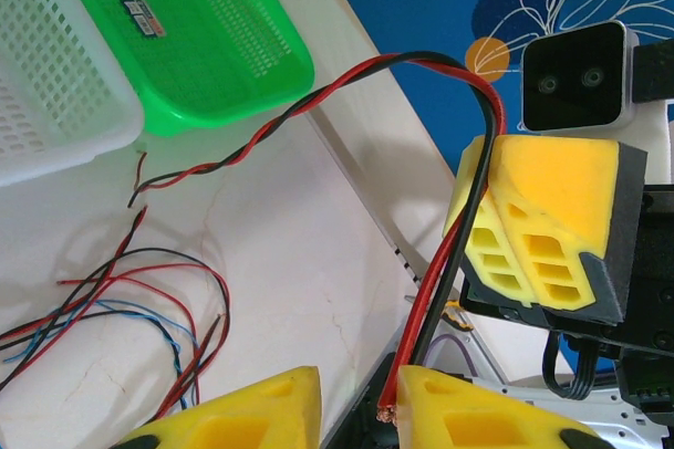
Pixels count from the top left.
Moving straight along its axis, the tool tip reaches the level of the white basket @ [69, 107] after 13.0 in.
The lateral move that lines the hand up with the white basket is 10.3 in left.
